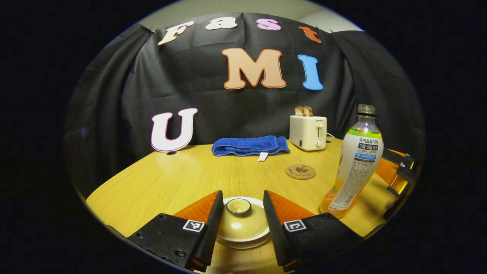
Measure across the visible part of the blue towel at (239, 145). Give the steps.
True size ≈ 33.5 cm
Endpoints: (212, 147), (287, 144)
Apparent size = √((287 − 212)² + (147 − 144)²) = 75 px
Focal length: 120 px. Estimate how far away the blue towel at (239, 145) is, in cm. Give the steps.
Distance = focal length × true size ÷ apparent size = 120 × 33.5 ÷ 75 = 53.6 cm
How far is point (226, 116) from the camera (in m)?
0.65
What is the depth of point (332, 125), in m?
0.64
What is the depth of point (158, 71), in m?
0.54
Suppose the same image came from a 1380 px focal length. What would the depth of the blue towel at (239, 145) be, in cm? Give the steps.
Distance = focal length × true size ÷ apparent size = 1380 × 33.5 ÷ 75 = 616.4 cm
